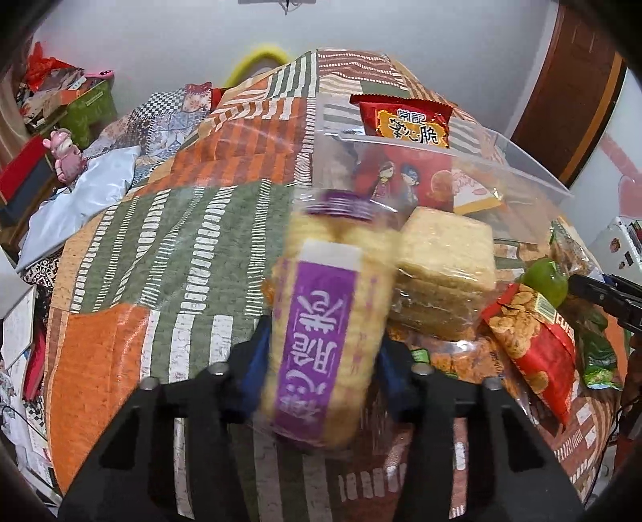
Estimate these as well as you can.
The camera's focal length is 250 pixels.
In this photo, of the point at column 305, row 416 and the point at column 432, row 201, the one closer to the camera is the point at column 305, row 416.
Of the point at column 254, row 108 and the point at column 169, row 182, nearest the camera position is the point at column 169, row 182.
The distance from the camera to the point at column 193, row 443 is 4 cm.
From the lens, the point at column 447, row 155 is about 13 cm away.
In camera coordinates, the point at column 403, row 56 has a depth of 110 cm.
